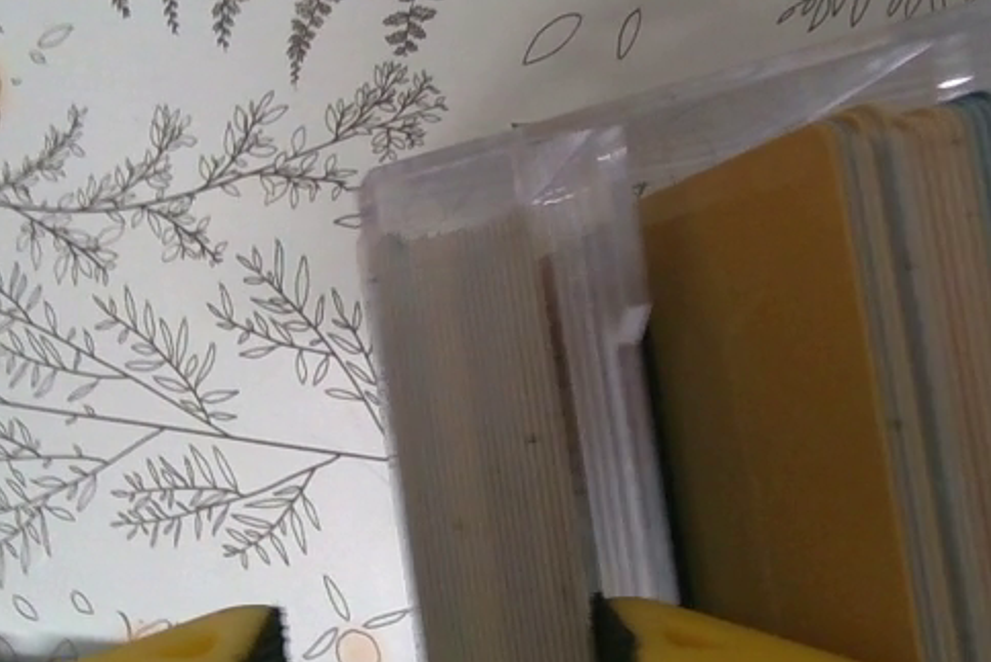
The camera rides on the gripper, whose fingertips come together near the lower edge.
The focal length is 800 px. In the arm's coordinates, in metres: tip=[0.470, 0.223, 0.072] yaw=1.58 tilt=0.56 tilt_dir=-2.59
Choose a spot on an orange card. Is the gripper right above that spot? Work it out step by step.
Orange card: pixel (772, 419)
Spot straight below the gripper: (525, 537)
Gap right in the picture ≈ 0.036 m
Gap up in the picture ≈ 0.027 m
Picture right, in the arm's axes = (cos(yaw), sin(yaw)) = (cos(1.58), sin(1.58)) = (-0.009, 1.000)
Picture up, in the arm's axes = (-sin(yaw), cos(yaw)) = (-1.000, -0.009)
Move = gap right × picture right + gap up × picture up = 0.036 × (-0.009, 1.000) + 0.027 × (-1.000, -0.009) = (-0.027, 0.036) m
Goal = tip + move = (0.470, 0.223) + (-0.027, 0.036) = (0.443, 0.259) m
Distance to move = √((-0.027)² + 0.036²) = 0.045 m
Lined up (within 0.02 m)? 0.045 ≥ 0.02, so no
